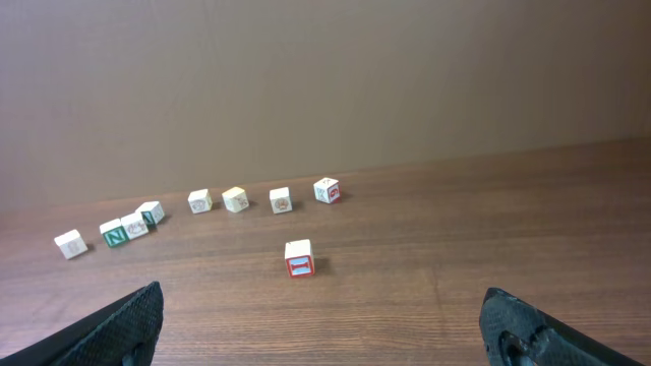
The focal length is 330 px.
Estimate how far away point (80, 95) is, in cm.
59.6
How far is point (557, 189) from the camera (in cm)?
45.5
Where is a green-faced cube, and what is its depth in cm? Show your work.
Position in the image: (114, 233)
Edges: (108, 221), (119, 244)
Size in pixels = √((119 - 108)² + (244 - 221)²) = 25 px
Physical size ≈ 4.0 cm
Distance = focal length · physical size / size in pixels = 330 · 4.0 / 25 = 52.8 cm
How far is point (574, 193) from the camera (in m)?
0.441
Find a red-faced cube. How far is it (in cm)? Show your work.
Position in the image: (327, 187)
Edges: (314, 192), (338, 189)
Size in pixels = √((338 - 314)² + (192 - 189)²) = 24 px
Physical size ≈ 3.9 cm
Distance = focal length · physical size / size in pixels = 330 · 3.9 / 24 = 53.6 cm
